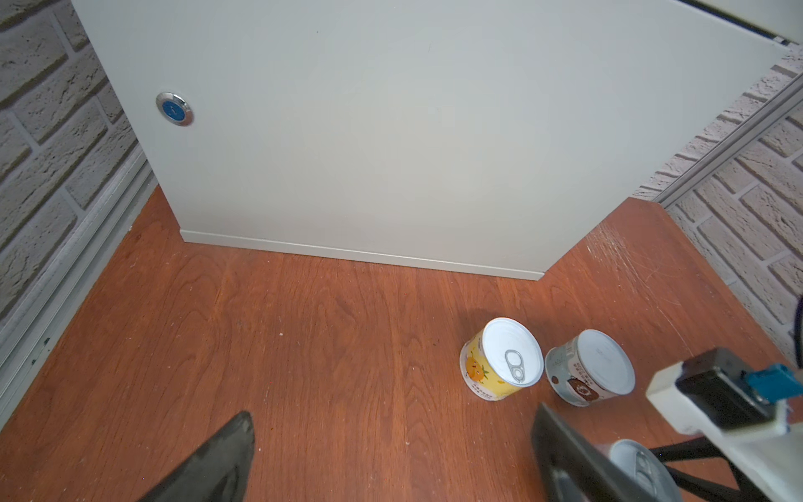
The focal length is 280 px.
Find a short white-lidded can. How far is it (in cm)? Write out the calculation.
Pixel: (589, 368)
Opposite edges: (555, 391), (624, 351)
Apparent span = √((624 - 555)² + (391 - 351)²) = 80 px
Actual span ≈ 9.8 cm
Distance = focal length × actual span / apparent span = 280 × 9.8 / 80 = 34.3 cm
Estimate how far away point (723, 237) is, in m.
0.68
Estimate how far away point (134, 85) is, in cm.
22.3
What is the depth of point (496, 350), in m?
0.32
